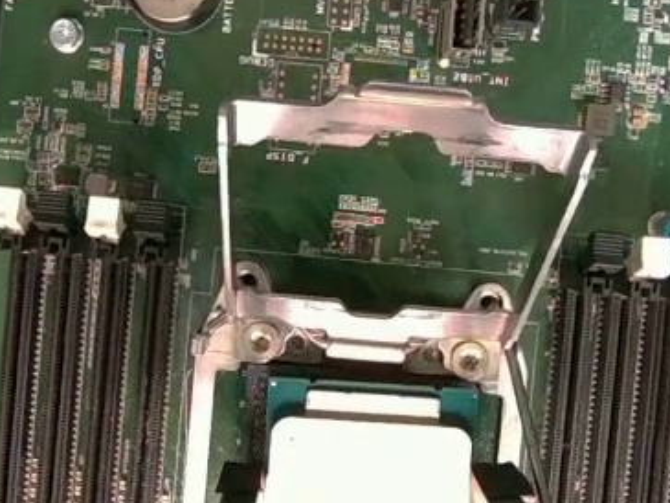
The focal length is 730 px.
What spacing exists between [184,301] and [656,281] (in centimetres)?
10.6

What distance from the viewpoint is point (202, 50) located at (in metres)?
0.163

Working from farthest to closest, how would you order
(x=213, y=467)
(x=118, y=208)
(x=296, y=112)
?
(x=213, y=467)
(x=118, y=208)
(x=296, y=112)

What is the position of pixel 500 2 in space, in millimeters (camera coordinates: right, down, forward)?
(37, -55, 159)

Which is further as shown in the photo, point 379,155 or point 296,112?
point 379,155

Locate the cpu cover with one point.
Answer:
(408, 122)

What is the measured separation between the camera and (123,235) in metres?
0.159

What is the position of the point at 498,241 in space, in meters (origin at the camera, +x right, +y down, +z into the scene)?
(0.037, -0.002, 0.168)

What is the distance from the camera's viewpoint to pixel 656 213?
16.8 cm

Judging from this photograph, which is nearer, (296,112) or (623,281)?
(296,112)

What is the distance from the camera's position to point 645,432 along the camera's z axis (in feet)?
0.547

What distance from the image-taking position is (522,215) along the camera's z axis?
16.7 centimetres

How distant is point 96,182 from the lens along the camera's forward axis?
16.3 cm

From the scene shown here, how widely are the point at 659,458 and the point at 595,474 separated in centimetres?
1.5

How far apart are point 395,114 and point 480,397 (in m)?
0.078

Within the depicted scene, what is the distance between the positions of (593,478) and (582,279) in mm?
45

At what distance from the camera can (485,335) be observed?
0.160 metres

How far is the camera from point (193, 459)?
16.7cm
